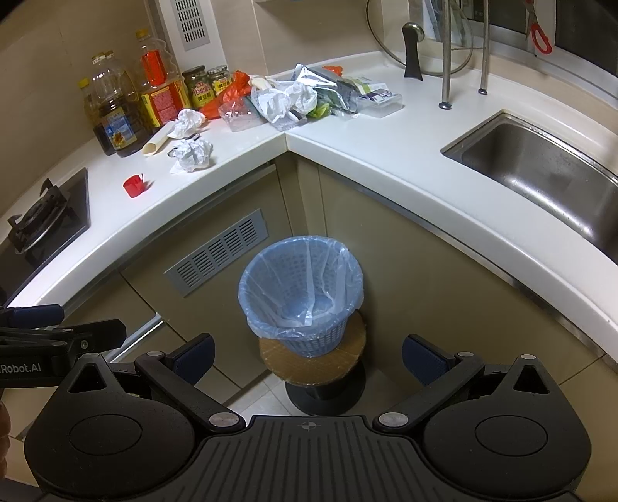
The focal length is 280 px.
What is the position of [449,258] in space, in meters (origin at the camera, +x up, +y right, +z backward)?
(0.012, 0.194, -0.366)

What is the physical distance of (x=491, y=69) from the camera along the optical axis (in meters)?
0.525

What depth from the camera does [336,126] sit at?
0.463 m

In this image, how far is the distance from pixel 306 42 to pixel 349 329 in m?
0.746

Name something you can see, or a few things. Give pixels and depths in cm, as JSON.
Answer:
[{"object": "ball", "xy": [193, 153], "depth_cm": 40.0}, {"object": "steel sink", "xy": [541, 170], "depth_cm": 50.0}]

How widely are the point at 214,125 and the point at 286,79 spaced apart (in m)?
0.222

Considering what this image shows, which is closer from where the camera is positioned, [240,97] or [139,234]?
[139,234]

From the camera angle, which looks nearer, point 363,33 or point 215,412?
point 215,412

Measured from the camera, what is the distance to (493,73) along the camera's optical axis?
52.8 centimetres

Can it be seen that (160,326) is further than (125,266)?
Yes

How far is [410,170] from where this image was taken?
0.353 m

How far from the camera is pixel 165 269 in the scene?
486mm

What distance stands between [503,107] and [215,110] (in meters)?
0.697

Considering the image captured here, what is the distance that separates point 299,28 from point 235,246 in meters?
0.573

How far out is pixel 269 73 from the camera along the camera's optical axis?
1.927ft

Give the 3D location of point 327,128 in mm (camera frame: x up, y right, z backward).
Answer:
(243, 33, -465)

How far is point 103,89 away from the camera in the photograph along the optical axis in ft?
1.461

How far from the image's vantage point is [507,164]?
0.558 meters
